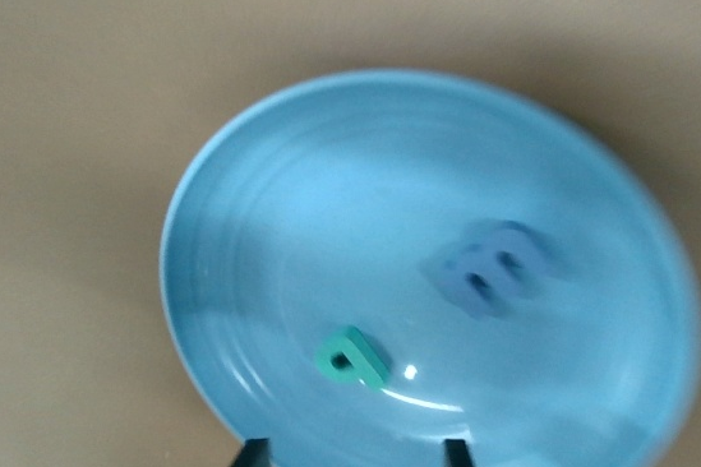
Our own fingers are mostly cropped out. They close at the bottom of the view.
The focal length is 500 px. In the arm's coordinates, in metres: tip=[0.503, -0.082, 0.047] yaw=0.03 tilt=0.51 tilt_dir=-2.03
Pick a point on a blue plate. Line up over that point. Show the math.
Blue plate: at (322, 216)
Where the gripper would land: (395, 356)
Offset right in the image ≈ -0.029 m
Offset up in the image ≈ 0.062 m
Image right, in the arm's axes = (cos(yaw), sin(yaw)) = (cos(0.03), sin(0.03)) = (1.000, 0.030)
Image up, in the arm's axes = (-sin(yaw), cos(yaw)) = (-0.030, 1.000)
Move = offset right × image right + offset up × image up = -0.029 × (1.000, 0.030) + 0.062 × (-0.030, 1.000) = (-0.031, 0.061) m
Goal = tip + move = (0.503, -0.082) + (-0.031, 0.061) = (0.472, -0.021) m
Length of the move = √((-0.031)² + 0.061²) = 0.068 m
Lined up before moving (within 0.02 m)? 0.068 ≥ 0.02, so no
